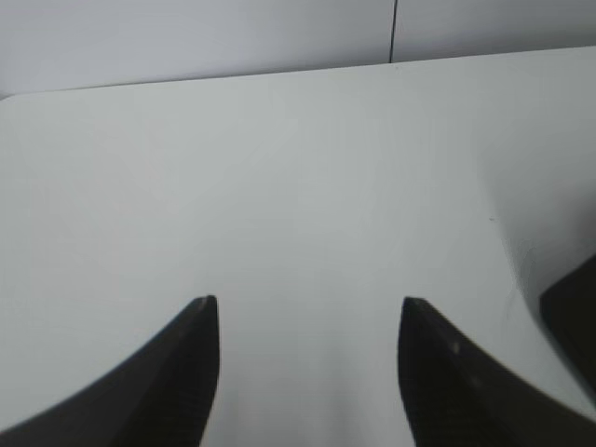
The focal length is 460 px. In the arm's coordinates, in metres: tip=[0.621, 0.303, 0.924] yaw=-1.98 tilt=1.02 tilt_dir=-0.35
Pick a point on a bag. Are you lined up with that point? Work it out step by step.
Bag: at (573, 312)
Going straight down, the gripper lands at: (330, 439)
Error right in the image ~ 0.132 m
Error up in the image ~ 0.058 m
Image right, in the arm's axes = (cos(yaw), sin(yaw)) = (cos(-1.98), sin(-1.98)) = (-0.398, -0.917)
Image up, in the arm's axes = (-sin(yaw), cos(yaw)) = (0.917, -0.398)
Move = error right * image right + error up * image up = 0.132 * (-0.398, -0.917) + 0.058 * (0.917, -0.398) = (0.001, -0.144) m
Goal = tip + move = (0.621, 0.303) + (0.001, -0.144) = (0.622, 0.159) m
Distance to move = sqrt(0.001**2 + (-0.144)**2) = 0.144 m
Lined up (within 0.02 m)? 0.144 >= 0.02, so no
